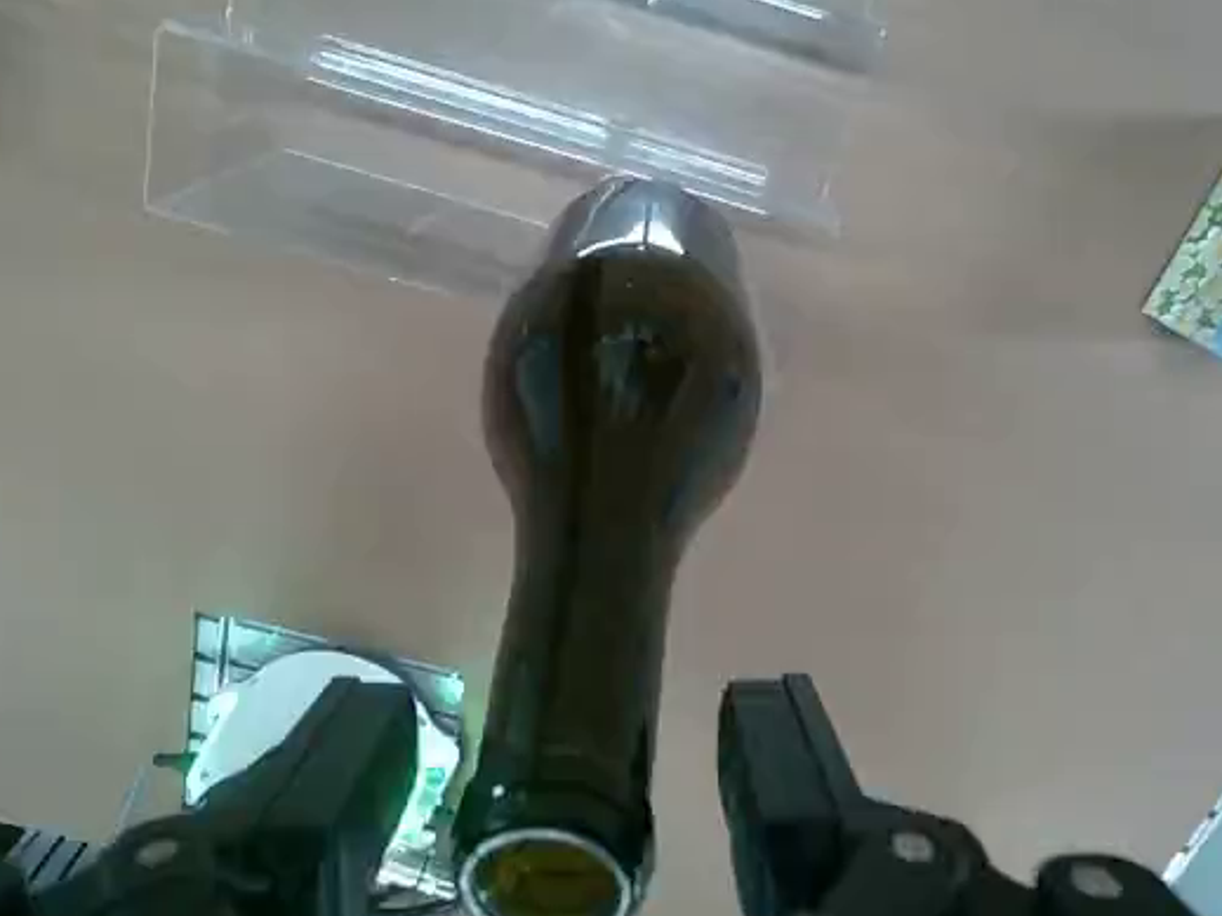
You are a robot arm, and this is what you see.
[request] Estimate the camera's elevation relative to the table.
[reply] 20.8 inches
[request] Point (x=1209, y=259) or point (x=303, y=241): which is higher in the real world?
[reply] point (x=1209, y=259)
